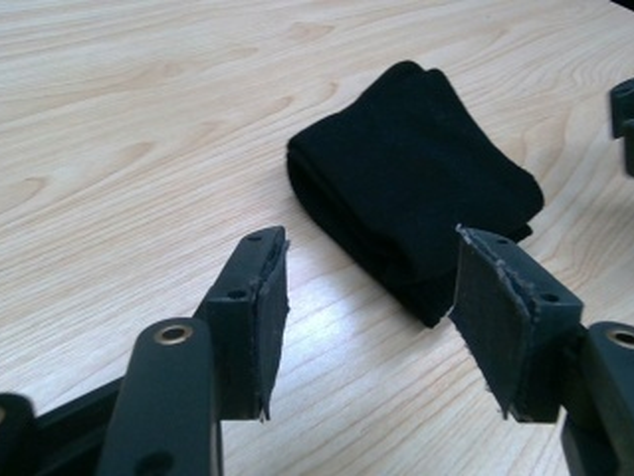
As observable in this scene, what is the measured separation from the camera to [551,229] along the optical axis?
206 millimetres

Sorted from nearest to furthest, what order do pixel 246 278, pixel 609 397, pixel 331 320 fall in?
pixel 609 397
pixel 246 278
pixel 331 320

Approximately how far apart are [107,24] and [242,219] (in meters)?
0.193

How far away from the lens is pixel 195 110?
23.9cm

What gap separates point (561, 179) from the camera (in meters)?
0.231

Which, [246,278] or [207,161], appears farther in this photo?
[207,161]

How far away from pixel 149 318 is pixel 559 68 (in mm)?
326

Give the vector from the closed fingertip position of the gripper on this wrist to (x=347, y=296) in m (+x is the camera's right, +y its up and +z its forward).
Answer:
(-0.001, -0.016, 0.059)

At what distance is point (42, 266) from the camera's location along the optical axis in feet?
0.553

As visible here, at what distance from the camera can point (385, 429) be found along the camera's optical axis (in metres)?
0.141

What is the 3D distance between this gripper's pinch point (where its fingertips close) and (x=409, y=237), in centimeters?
4.1

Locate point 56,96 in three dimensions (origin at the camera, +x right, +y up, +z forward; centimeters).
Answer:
(-14.0, 7.6, 23.5)

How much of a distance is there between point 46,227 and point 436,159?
16.3 cm

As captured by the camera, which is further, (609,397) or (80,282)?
(80,282)

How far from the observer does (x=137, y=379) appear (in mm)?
59

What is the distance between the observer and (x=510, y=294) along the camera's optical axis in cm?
7.7

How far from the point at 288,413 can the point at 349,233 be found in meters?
0.073

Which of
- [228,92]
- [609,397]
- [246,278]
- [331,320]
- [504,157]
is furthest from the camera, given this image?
[228,92]

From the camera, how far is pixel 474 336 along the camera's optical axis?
0.303ft

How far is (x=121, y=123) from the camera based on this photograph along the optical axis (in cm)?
22.6

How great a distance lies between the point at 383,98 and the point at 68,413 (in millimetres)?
174

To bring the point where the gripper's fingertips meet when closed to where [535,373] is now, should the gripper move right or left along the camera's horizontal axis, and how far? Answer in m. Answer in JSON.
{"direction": "right", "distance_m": 0.024}

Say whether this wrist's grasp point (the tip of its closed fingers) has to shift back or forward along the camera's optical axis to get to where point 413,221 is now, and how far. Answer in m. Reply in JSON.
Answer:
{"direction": "forward", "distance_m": 0.040}

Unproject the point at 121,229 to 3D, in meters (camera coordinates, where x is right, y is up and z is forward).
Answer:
(-0.082, 0.004, 0.183)

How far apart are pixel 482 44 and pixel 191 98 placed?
0.738 ft

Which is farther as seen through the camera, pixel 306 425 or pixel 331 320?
pixel 331 320

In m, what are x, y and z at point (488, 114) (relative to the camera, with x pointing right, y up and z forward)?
(0.107, 0.077, 0.264)
